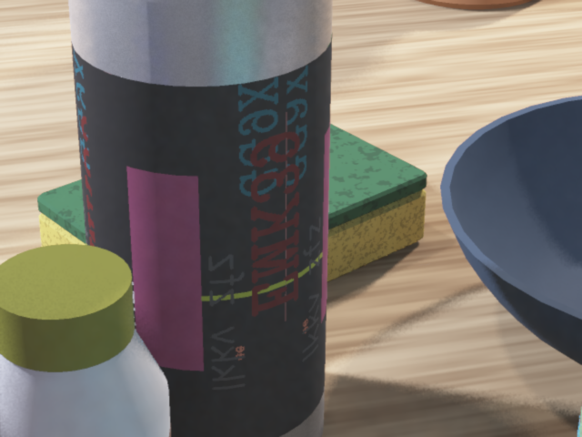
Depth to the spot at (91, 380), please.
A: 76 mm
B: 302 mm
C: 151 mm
B: 302 mm

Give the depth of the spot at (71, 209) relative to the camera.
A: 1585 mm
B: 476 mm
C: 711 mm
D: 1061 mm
B: 476 mm

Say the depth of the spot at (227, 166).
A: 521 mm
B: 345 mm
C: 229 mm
B: 345 mm

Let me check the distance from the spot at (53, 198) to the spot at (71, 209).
10 mm.

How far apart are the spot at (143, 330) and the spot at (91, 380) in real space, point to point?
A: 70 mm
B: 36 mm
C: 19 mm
A: 70 mm

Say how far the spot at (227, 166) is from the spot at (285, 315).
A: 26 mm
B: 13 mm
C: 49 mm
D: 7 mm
C: 49 mm

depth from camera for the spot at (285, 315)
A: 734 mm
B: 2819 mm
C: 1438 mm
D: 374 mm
D: 374 mm

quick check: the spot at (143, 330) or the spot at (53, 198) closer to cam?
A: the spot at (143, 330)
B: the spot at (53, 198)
A: the spot at (143, 330)

